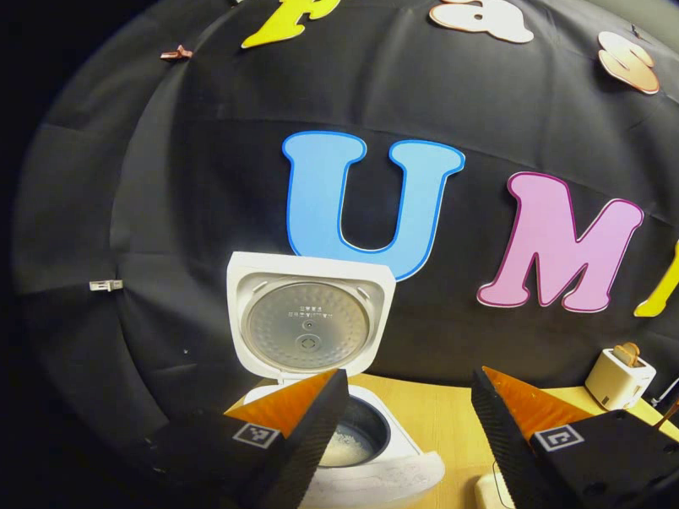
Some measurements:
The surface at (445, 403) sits 22.7 in from the camera.
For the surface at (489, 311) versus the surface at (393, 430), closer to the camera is the surface at (393, 430).
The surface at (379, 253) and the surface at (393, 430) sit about 14.0 in from each other.
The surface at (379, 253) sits 19.8 in from the camera.
